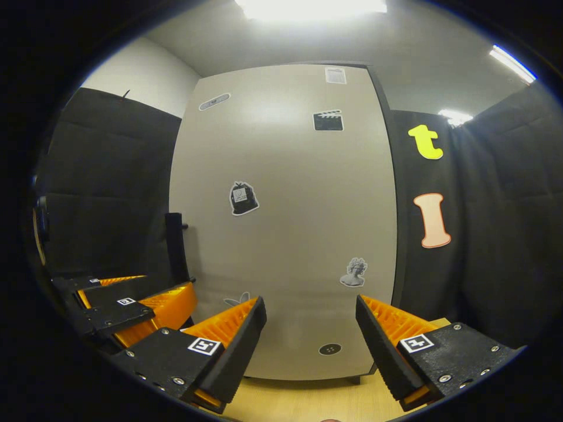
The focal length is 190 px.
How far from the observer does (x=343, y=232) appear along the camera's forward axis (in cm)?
22.6

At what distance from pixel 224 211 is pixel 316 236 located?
0.128 metres

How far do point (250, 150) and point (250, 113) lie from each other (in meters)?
0.073

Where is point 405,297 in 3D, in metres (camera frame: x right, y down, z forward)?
(0.543, 0.448, 0.624)

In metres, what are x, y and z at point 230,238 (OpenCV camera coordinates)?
(-0.069, 0.041, 0.243)

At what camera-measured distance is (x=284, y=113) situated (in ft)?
0.796

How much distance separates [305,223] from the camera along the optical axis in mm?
232

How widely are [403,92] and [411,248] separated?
1.230 metres

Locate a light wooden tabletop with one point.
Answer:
[308, 404]

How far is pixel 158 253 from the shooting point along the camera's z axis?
556mm

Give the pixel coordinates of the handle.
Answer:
(175, 246)

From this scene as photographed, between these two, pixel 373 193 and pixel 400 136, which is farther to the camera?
pixel 400 136

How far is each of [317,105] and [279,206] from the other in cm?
18.1

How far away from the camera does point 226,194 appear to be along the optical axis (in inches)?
9.68

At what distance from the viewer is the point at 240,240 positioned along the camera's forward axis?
0.241 m

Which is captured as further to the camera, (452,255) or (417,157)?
(417,157)

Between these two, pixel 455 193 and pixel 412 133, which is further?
pixel 412 133

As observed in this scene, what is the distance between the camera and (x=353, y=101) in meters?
0.231

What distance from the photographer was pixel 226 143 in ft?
0.820
